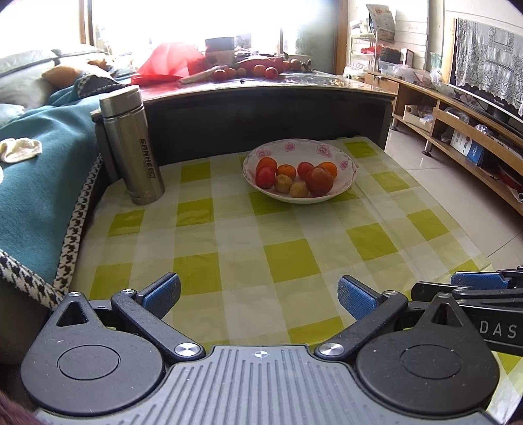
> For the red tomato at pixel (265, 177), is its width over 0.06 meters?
No.
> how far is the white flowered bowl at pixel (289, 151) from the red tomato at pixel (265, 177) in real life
Around 0.122 meters, point to point.
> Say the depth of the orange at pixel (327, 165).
The depth is 0.367 meters.
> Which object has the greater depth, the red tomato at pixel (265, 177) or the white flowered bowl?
The farther one is the white flowered bowl.
